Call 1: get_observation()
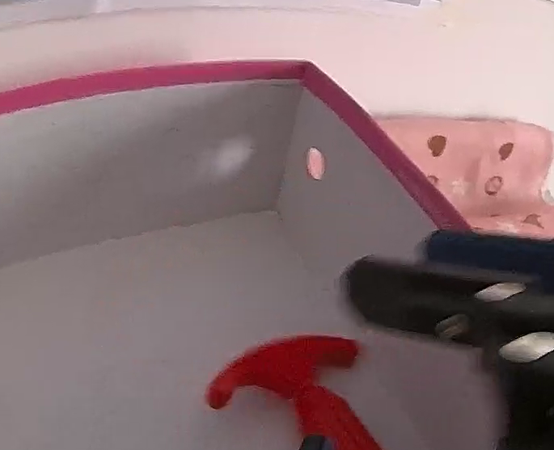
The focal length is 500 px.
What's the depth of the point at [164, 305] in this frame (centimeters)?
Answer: about 26 centimetres
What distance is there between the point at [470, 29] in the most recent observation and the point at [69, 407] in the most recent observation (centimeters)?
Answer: about 36 centimetres
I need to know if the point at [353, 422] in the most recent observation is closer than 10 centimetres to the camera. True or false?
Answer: false
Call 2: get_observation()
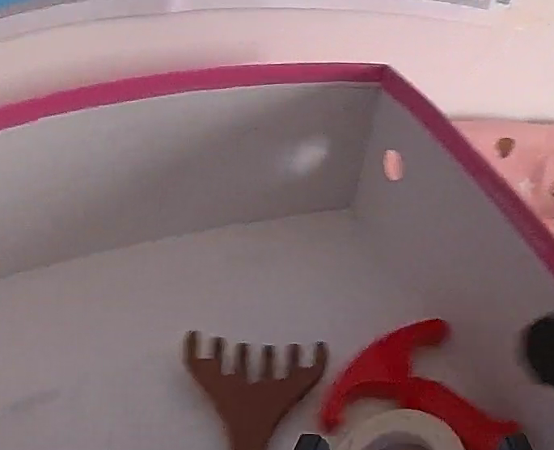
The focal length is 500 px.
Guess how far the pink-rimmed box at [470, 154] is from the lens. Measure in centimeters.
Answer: about 21 centimetres
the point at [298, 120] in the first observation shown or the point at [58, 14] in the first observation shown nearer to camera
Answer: the point at [58, 14] in the first observation shown
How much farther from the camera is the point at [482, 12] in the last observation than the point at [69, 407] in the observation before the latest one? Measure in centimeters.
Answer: 10 centimetres
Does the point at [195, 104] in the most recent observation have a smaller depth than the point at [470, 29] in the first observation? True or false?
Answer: true
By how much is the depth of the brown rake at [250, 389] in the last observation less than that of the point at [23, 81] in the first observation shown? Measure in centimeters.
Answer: 4 centimetres
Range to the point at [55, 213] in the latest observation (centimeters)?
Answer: about 26 centimetres
